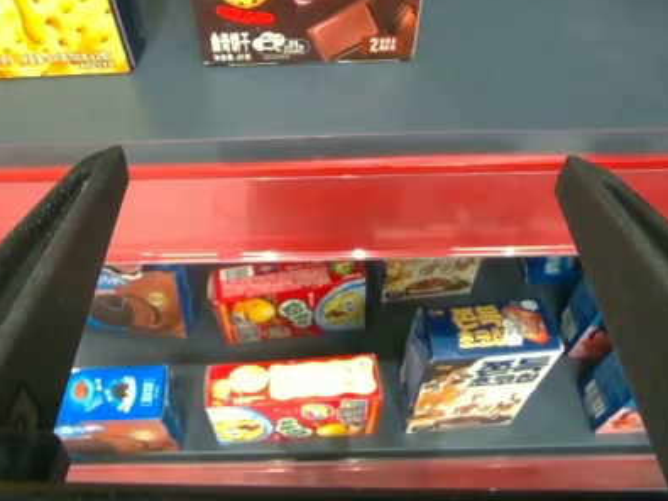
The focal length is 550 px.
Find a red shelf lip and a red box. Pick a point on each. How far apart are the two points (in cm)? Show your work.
Red shelf lip: at (460, 203), depth ≈ 20.7 cm
Red box: at (300, 398), depth ≈ 48.3 cm
Offset in the image plane ≈ 18.0 cm
Depth offset = 48.3 - 20.7 = 27.6 cm
Total distance = √(offset in the image plane² + depth offset²) = √(18.0² + 27.6²) = 33.0 cm
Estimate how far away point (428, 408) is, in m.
0.52
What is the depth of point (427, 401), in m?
0.51
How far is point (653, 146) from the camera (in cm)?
21.2
